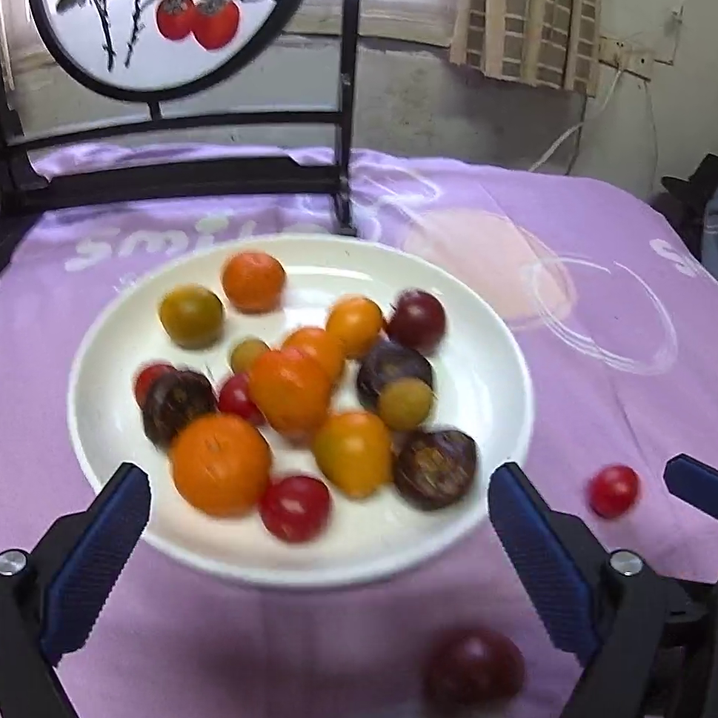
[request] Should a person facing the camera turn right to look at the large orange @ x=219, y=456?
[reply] yes
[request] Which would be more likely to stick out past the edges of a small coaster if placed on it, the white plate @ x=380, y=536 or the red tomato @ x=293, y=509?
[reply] the white plate
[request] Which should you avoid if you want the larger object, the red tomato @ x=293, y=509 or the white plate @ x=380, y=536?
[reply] the red tomato
